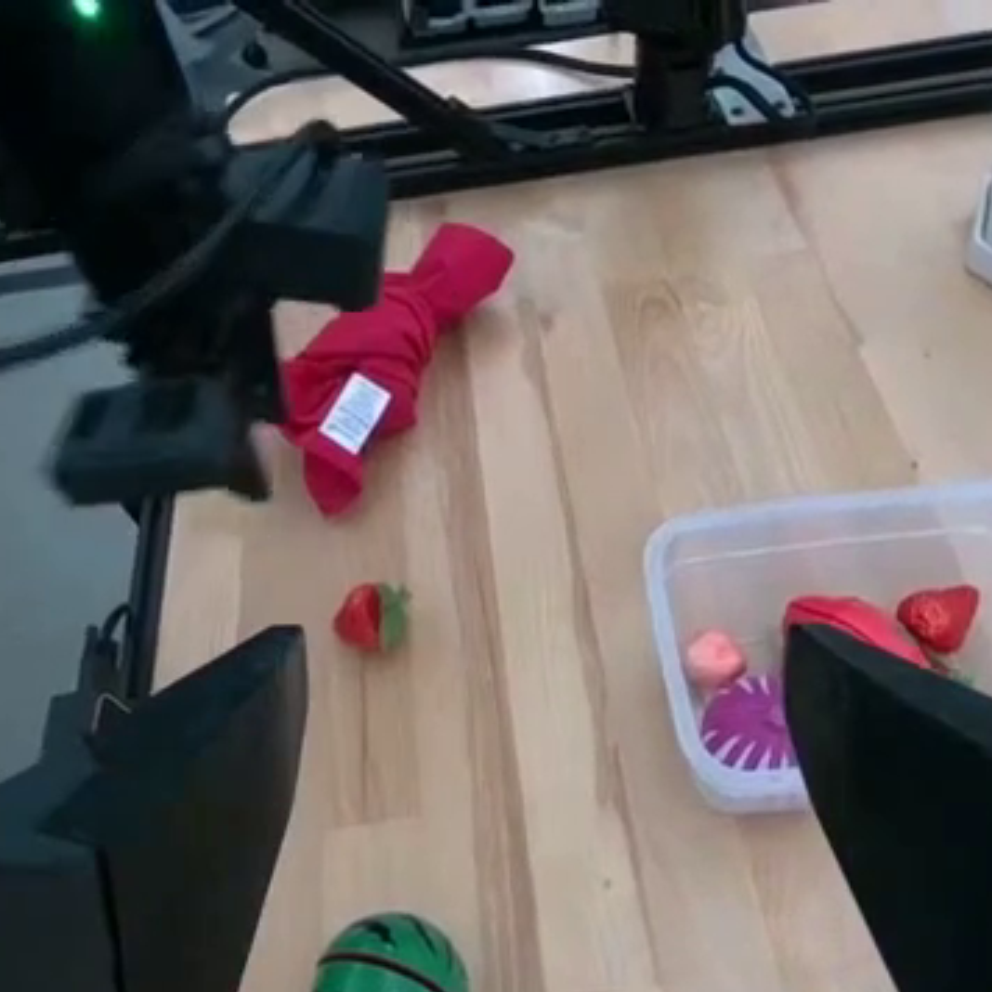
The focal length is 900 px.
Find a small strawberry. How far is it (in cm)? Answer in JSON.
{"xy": [374, 608], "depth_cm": 45.1}
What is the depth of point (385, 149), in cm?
69.2
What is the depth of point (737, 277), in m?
0.592
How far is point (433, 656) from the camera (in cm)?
46.1
